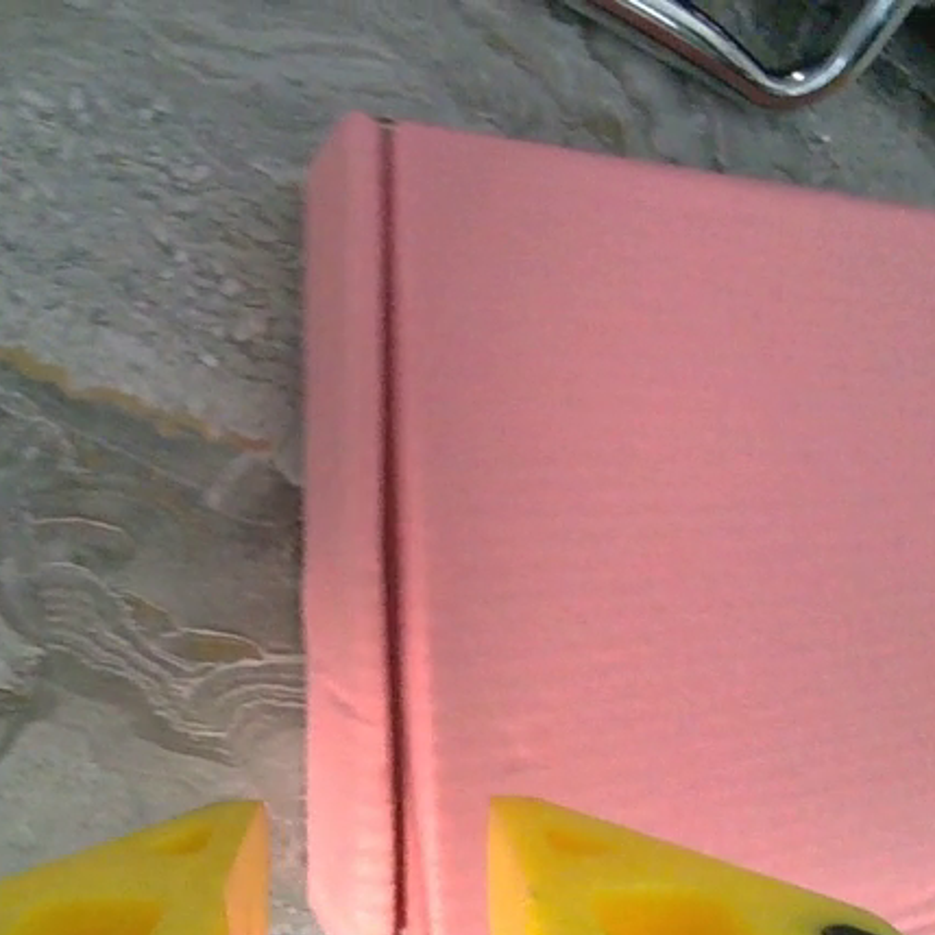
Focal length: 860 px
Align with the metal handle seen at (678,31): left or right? right
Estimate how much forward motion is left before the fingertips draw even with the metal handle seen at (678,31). 5.2 in
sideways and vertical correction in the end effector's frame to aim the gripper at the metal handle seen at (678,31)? right by 2.5 in, up by 3.5 in
